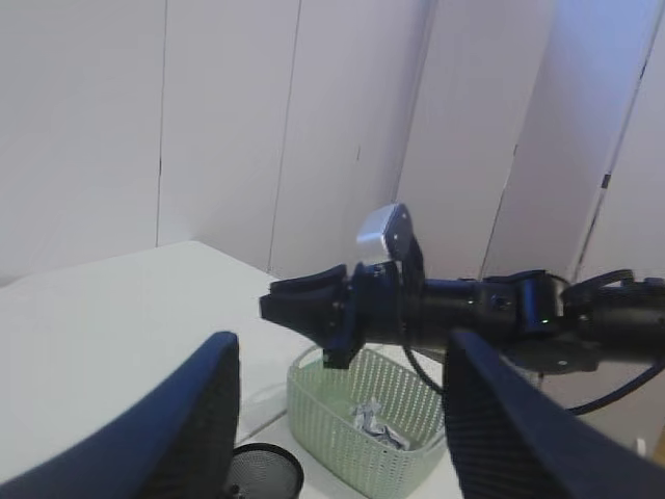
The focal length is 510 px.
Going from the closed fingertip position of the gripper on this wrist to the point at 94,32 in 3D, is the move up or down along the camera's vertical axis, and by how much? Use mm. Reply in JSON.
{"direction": "up", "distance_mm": 409}

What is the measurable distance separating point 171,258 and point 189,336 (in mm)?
349

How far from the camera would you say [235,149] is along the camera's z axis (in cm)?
135.7

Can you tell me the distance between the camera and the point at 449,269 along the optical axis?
2.18m

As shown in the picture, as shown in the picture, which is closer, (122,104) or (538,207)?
(122,104)

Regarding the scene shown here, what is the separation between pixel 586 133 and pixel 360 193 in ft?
2.68

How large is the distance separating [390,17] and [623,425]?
1.67 metres

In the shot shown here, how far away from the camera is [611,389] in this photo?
186.1 centimetres

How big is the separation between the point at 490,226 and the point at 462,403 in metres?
2.06

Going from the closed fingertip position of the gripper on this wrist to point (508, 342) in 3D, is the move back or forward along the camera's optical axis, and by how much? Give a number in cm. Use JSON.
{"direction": "forward", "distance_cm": 26.5}

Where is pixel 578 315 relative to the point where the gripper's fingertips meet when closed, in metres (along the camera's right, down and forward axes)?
(0.174, 0.028, 0.251)

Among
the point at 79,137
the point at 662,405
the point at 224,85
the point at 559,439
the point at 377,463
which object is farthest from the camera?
the point at 662,405

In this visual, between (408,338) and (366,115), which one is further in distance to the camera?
(366,115)

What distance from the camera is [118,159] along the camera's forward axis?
3.607 ft

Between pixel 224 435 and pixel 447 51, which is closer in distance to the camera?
pixel 224 435

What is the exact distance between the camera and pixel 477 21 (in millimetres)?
1886

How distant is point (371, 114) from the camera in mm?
1840

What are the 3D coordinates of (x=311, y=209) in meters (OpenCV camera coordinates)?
(-0.075, -0.080, 1.724)

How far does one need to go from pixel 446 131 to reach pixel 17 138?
4.962ft

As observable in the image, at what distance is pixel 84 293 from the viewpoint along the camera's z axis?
3.246 ft

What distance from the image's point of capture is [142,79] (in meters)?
1.08

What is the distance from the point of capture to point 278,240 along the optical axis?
1.64 m

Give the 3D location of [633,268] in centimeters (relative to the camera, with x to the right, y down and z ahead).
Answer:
(102.0, 12.1, 175.4)

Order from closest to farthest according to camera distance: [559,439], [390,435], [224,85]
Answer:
[559,439]
[390,435]
[224,85]

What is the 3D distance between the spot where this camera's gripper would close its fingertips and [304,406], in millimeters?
567

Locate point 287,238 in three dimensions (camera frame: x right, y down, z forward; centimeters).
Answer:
(-15.0, 1.8, 166.7)

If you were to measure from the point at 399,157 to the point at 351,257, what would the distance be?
0.46 meters
